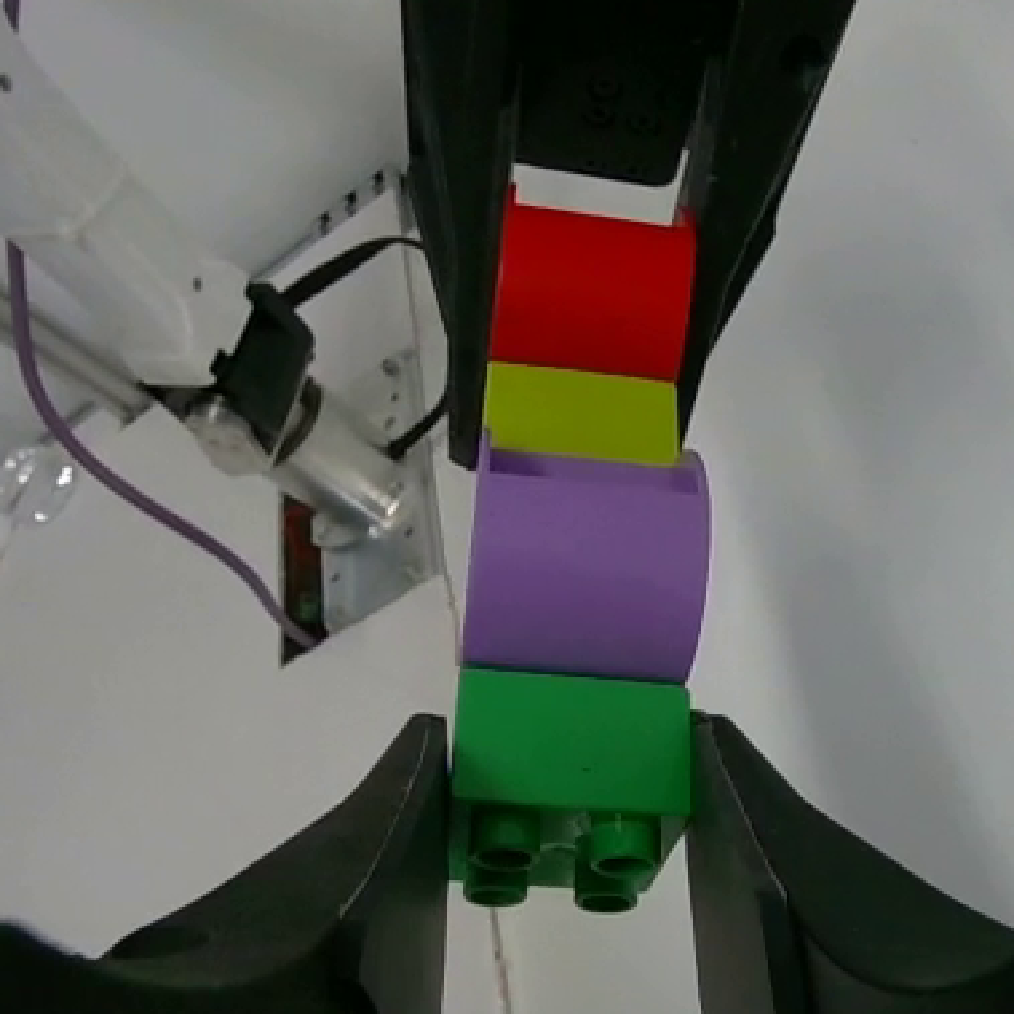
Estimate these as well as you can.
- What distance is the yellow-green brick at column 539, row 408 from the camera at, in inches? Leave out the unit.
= 6.6
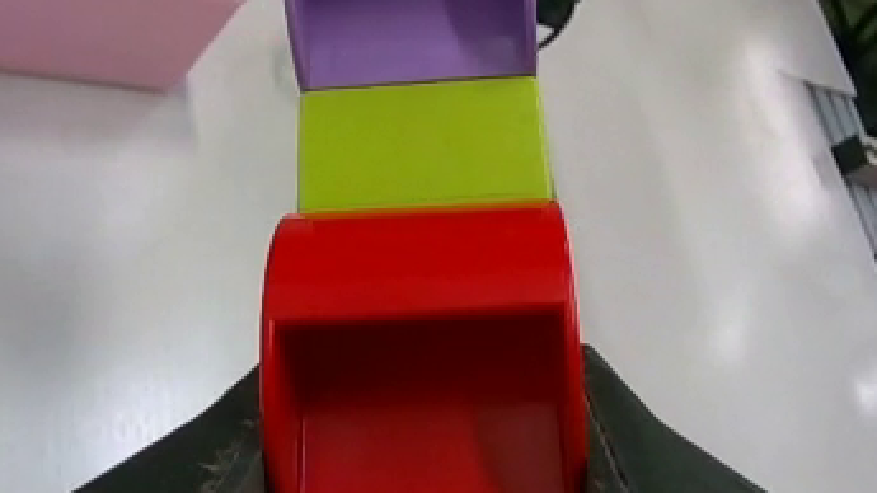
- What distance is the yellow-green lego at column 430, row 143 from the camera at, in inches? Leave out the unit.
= 5.1
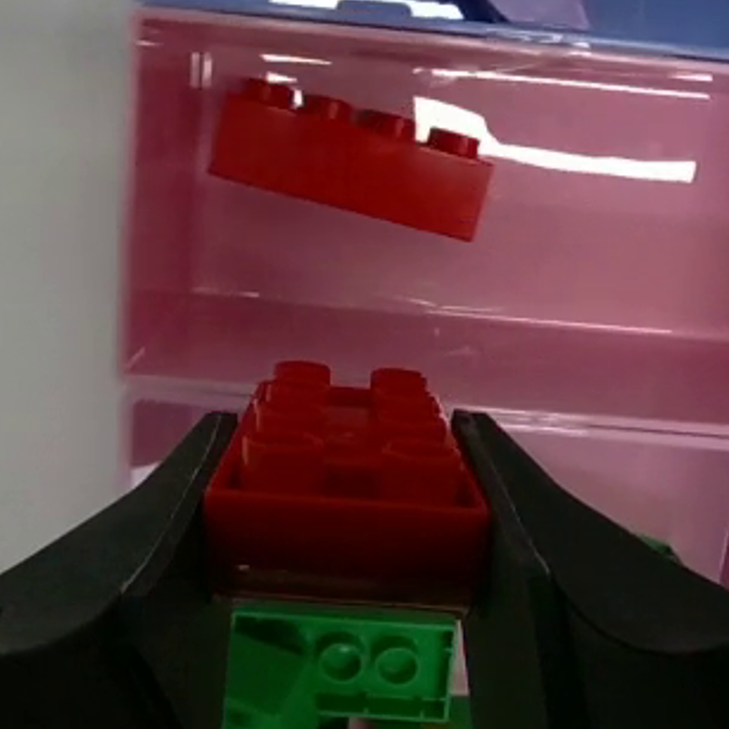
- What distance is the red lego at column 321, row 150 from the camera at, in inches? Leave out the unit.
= 8.4
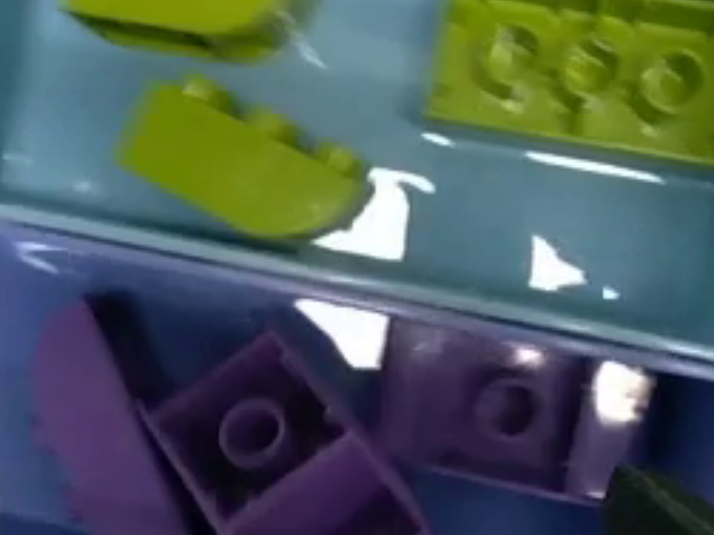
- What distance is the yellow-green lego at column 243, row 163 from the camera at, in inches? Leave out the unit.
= 8.8
